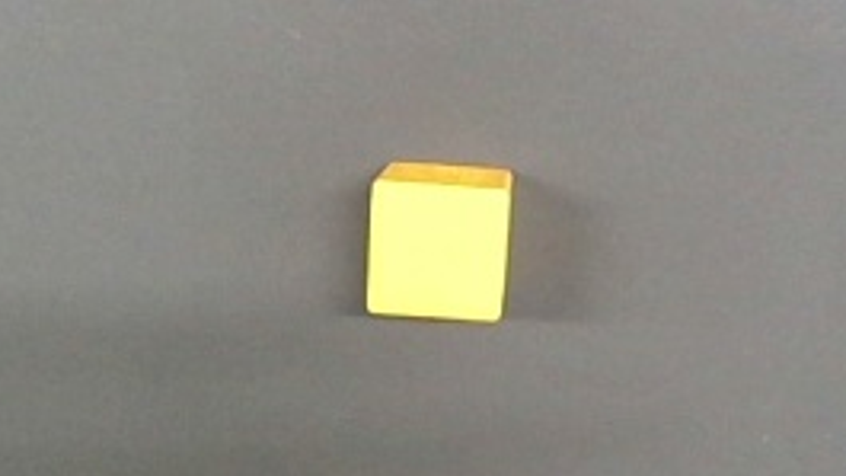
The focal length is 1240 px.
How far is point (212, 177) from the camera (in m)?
0.493
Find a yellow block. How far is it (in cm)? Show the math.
Pixel: (435, 215)
Edge pixels: (371, 237), (505, 246)
Size in the image = √((505 - 371)² + (246 - 237)²) = 134 px
True size ≈ 4.8 cm
Distance = focal length × true size / size in the image = 1240 × 4.8 / 134 = 44.4 cm
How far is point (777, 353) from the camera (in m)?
0.503
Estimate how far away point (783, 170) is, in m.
0.492
